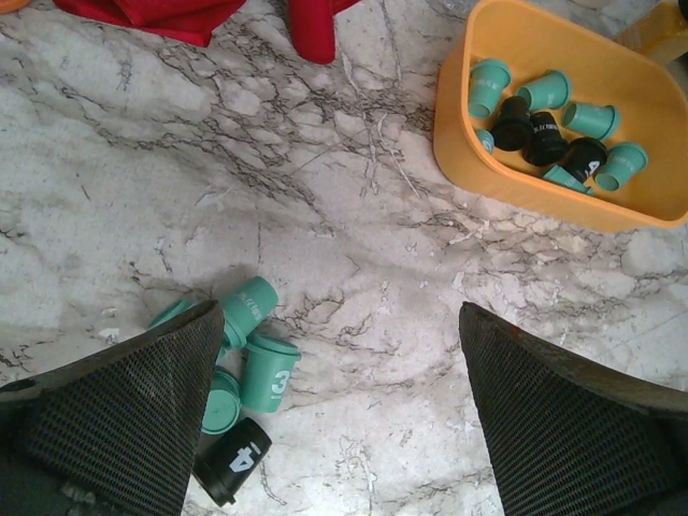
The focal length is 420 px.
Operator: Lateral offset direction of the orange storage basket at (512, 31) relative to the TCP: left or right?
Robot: Right
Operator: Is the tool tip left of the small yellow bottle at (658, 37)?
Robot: Yes
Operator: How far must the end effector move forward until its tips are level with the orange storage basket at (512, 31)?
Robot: About 30.7 centimeters
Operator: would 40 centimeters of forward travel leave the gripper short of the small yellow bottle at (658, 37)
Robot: No
